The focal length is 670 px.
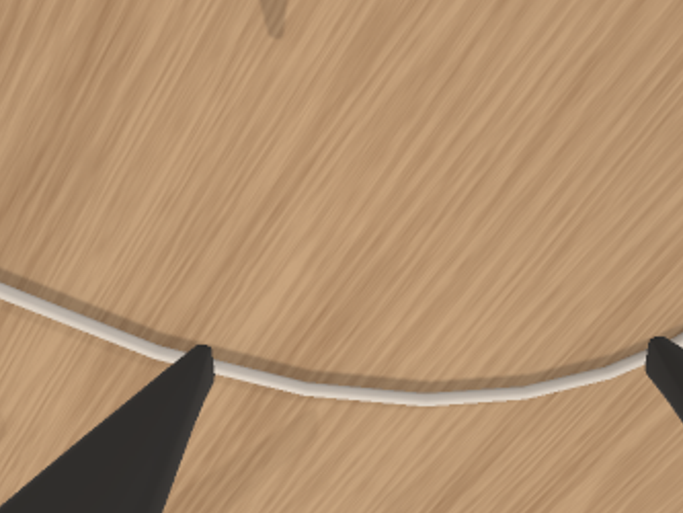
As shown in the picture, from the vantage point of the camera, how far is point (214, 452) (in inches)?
7.53

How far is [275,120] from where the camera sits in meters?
0.149

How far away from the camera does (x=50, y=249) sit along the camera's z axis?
163mm

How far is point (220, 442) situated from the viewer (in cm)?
19.0

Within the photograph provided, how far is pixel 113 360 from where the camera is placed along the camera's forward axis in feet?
0.582

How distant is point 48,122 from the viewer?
0.150 metres
